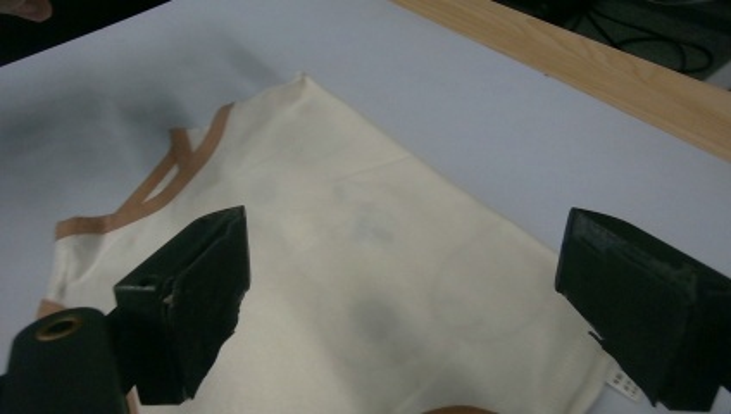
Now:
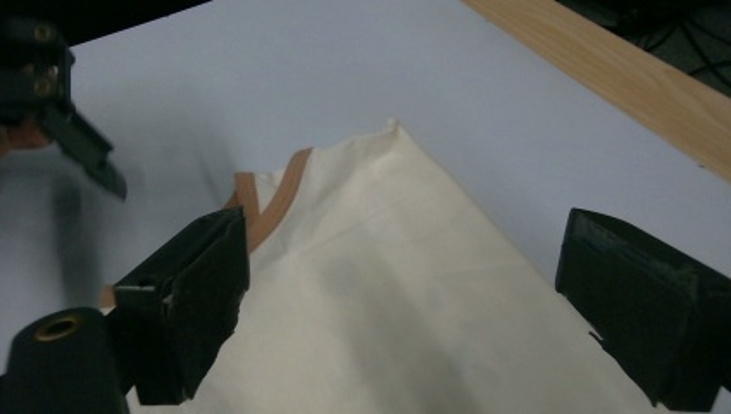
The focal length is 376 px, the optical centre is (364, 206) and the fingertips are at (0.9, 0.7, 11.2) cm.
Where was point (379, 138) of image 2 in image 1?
[290, 87]
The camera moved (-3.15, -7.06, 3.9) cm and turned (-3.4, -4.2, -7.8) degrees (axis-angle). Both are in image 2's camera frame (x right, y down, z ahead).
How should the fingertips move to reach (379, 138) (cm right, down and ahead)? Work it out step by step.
Match in image 1: (290, 87)
Lens distortion: small
With the camera's turn undone = (290, 87) rotated by (3.4, 4.2, 7.8) degrees = (335, 56)
Parallax in y = 56 − 138 = -82 px
Pixels from centre = 56 − 206 = -150 px
Depth = (focal length × move down − pixels from centre × move ahead) ÷ parallax = (376 × (-7.06) − (-150) × 3.9) ÷ (-82) = (-2654.56 − (-585)) ÷ (-82) = -2069.56 ÷ (-82) = 25.2 cm
Right of the camera = (x − centre x) × depth ÷ focal length = (379 − 364) × 25.2 ÷ 376 = 1.0 cm
Down from the camera = (y − centre y) × depth ÷ focal length = (138 − 206) × 25.2 ÷ 376 = -4.6 cm
From the fingertips = (right, down, depth) − fingertips = (1.0, -4.6, 25.2) − (0.9, 0.7, 11.2) = (0.1, -5.3, 14.0) cm
Between the fingers? no
